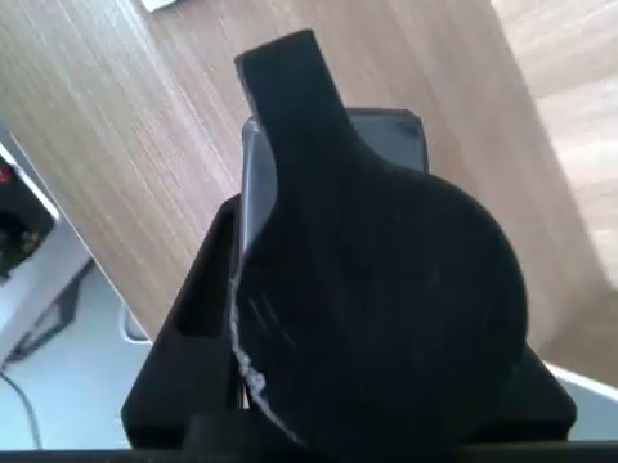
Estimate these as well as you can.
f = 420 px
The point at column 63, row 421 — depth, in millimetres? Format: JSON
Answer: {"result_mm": 971}
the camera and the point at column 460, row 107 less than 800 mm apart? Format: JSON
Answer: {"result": true}
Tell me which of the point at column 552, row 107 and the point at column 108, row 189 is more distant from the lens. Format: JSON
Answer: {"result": "point at column 552, row 107"}
